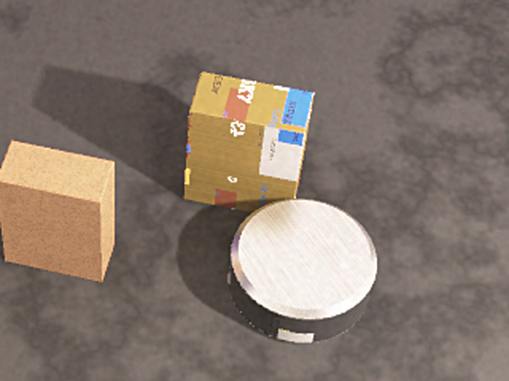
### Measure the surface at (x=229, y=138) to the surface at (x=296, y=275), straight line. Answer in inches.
3.5

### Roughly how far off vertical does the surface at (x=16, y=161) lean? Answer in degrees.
90

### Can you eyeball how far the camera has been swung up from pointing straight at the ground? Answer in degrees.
37

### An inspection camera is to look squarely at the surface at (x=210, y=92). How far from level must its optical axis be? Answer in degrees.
90

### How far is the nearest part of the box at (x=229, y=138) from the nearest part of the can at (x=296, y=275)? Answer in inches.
0.2

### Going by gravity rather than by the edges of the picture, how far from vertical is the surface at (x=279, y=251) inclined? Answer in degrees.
90

